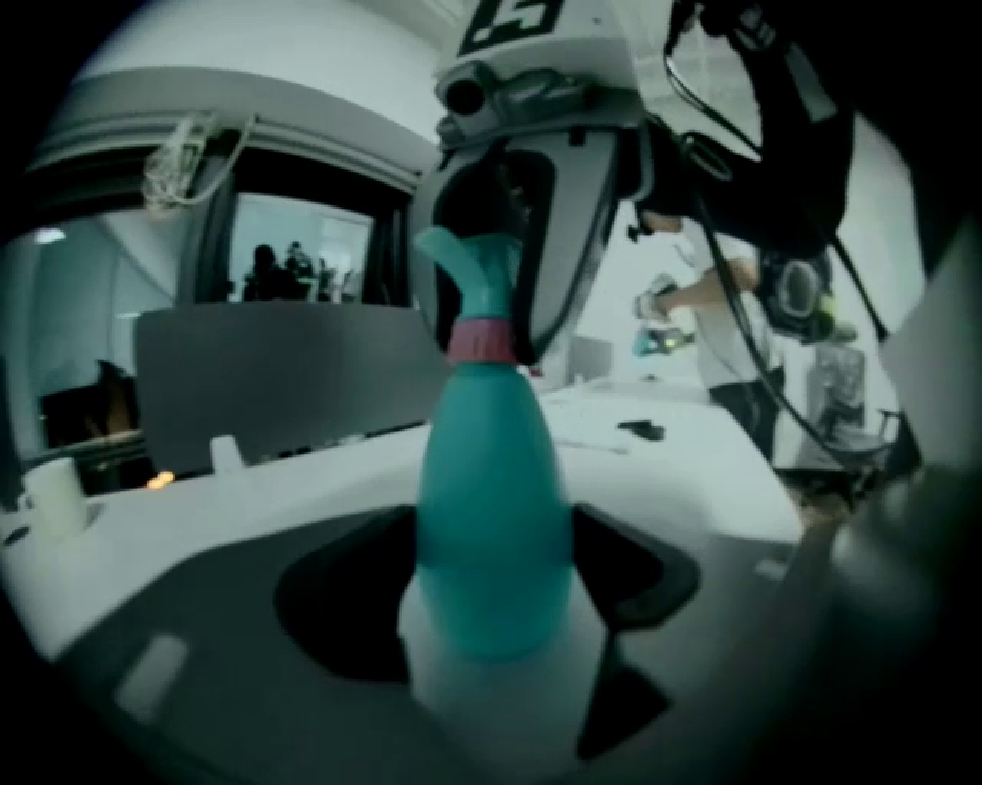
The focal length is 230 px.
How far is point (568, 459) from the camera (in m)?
0.306
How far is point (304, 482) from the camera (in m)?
0.235
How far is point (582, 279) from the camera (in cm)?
6.5
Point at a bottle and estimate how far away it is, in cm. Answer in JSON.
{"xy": [493, 514], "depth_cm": 6.4}
